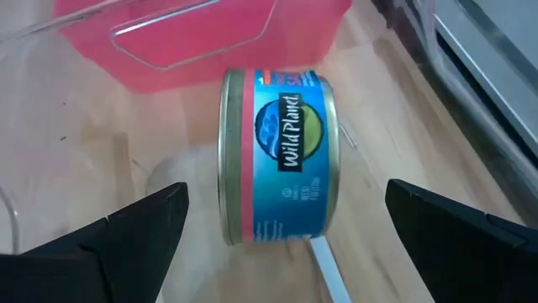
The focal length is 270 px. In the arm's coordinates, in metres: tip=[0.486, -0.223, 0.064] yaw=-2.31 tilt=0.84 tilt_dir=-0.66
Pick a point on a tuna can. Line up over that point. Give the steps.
Tuna can: at (277, 156)
Going straight down, the gripper lands at: (293, 195)
Gap right in the image ~ -0.006 m
Gap up in the image ~ 0.009 m
Image right, in the arm's axes = (cos(yaw), sin(yaw)) = (cos(-2.31), sin(-2.31)) = (-0.674, -0.739)
Image up, in the arm's axes = (-sin(yaw), cos(yaw)) = (0.739, -0.674)
Move = gap right * image right + gap up * image up = -0.006 * (-0.674, -0.739) + 0.009 * (0.739, -0.674) = (0.011, -0.002) m
New position = tip + move = (0.486, -0.223) + (0.011, -0.002) = (0.497, -0.225) m
Length of the move = sqrt(0.011**2 + (-0.002)**2) = 0.011 m
Lined up before the move (within 0.02 m)? 0.011 < 0.02, so yes
